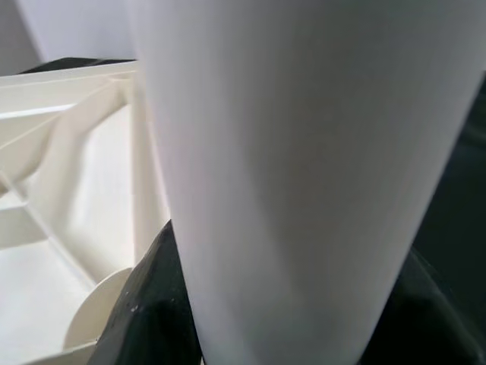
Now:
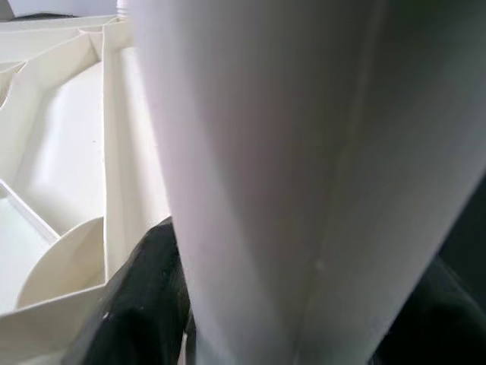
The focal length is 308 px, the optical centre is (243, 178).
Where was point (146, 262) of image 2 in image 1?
on the gripper
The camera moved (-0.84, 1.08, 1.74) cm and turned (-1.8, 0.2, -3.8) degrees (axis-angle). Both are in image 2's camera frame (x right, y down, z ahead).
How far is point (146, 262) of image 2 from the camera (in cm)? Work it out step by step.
Same point in image 1: it moves with the camera, so can't triangulate
Estimated depth ~ 6.3 cm
